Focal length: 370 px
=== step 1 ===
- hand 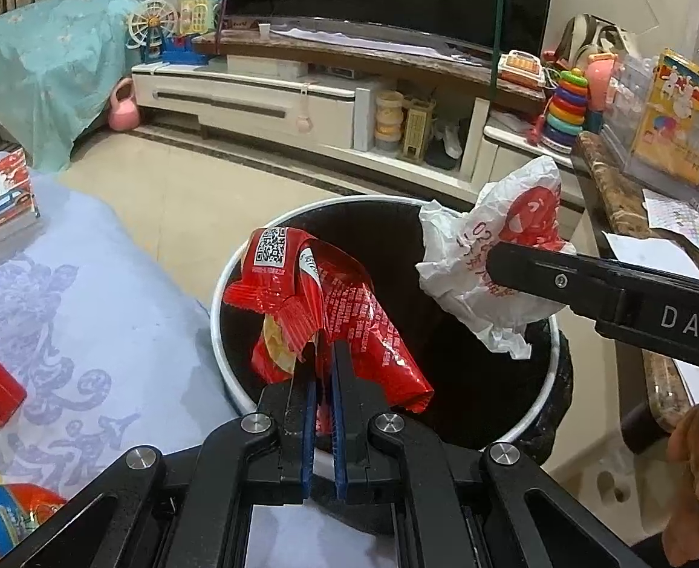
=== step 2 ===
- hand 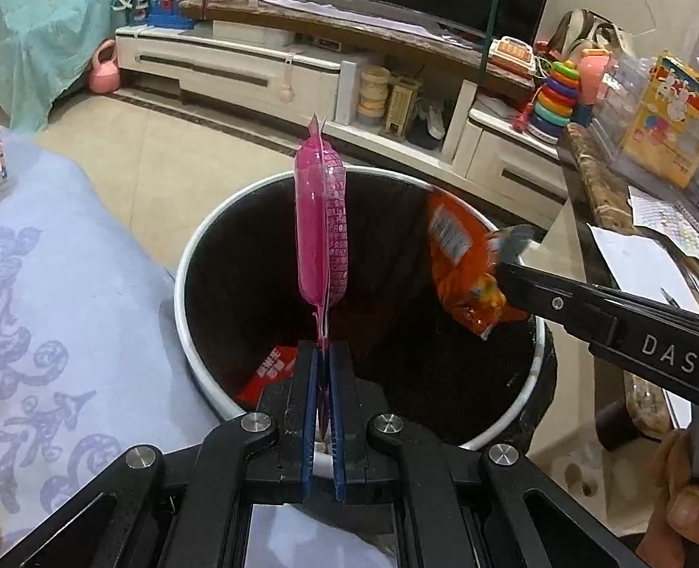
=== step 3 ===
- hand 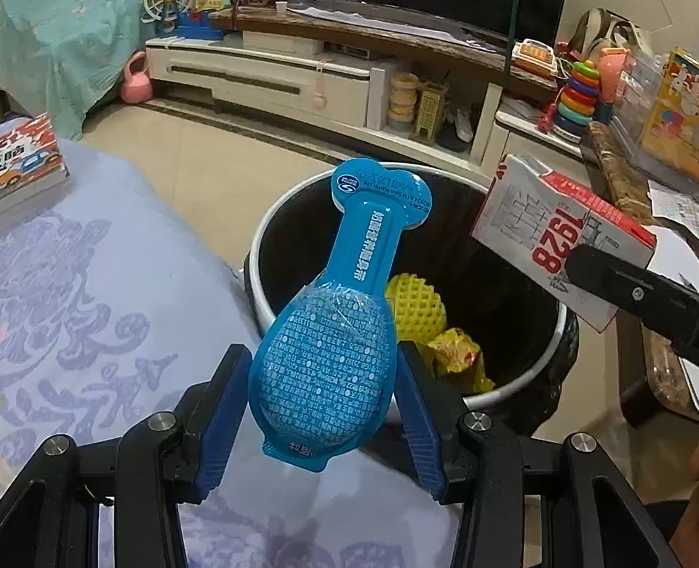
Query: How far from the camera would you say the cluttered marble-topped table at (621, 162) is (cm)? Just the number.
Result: 52.0
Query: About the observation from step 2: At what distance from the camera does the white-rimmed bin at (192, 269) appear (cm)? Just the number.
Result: 18.5
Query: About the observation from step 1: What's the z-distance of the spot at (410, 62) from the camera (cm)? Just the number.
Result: 94.9
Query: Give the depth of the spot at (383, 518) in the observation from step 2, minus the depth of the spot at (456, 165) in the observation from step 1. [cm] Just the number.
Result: -101.4
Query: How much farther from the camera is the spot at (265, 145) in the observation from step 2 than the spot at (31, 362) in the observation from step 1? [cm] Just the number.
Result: 104.1
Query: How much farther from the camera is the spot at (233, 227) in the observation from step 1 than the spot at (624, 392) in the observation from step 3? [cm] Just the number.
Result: 78.3
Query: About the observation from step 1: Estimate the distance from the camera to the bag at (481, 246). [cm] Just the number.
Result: 15.6
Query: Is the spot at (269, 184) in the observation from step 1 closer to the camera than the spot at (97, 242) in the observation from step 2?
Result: No.
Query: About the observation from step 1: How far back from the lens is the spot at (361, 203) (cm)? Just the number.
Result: 27.3
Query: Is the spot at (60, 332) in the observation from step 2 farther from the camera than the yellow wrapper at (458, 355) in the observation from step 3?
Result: No.
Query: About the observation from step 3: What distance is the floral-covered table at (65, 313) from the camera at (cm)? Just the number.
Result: 18.9
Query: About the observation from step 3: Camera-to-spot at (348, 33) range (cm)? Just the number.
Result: 100.1
